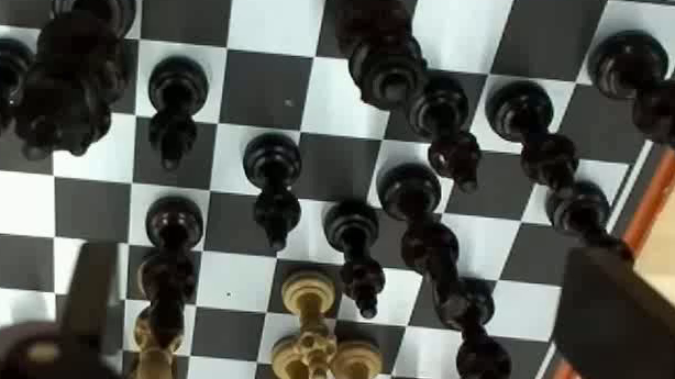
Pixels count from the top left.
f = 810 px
Q: Can you tell if the surface at [632, 324] is more than 6.1 centimetres away from the camera?
A: yes
Q: how far past the surface at [567, 52] is the surface at [533, 369], depth-wise
A rough figure will do.
A: 11 centimetres
Q: Estimate the camera's range to the surface at [535, 289]. A rough figure will do.
A: 46 centimetres
